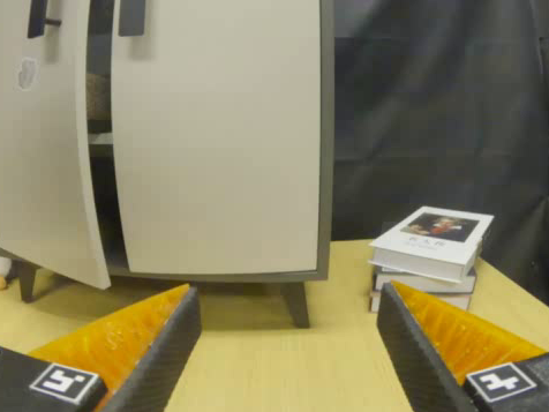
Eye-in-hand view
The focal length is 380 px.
Give an estimate of the distance between the surface at (328, 307) and the surface at (548, 242). Answer in cm. Number only.
90.5

Pick the farther one: the surface at (539, 8) or the surface at (147, 216).
surface at (539, 8)

please estimate depth for the surface at (490, 299)
Answer in cm. Number only.
59.4

Estimate the camera's range to the surface at (142, 383). Answer in cm. Number only.
8.9

Nearer to camera: the surface at (201, 211), or the surface at (328, 307)?
surface at (201, 211)

How far from the camera would you say the surface at (548, 242) is? Answer in cm. Number only.
98.7

Measure how far the surface at (147, 216) and the surface at (490, 299) are from each other. Answer in cm. Number only.
61.1

How far are the surface at (142, 383) and the surface at (539, 8) from each other? Answer in cm. Number only.
125.4

